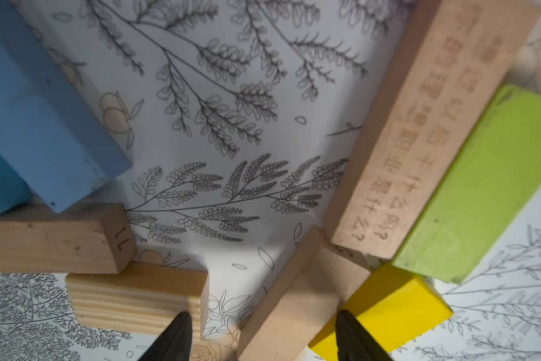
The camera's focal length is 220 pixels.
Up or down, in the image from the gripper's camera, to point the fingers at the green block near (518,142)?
Up
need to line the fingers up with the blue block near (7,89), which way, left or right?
Left
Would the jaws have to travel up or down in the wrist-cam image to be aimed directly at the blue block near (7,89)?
Up
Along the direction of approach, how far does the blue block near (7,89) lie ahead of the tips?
Approximately 1.0 cm
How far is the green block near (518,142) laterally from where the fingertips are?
Right 7.4 cm
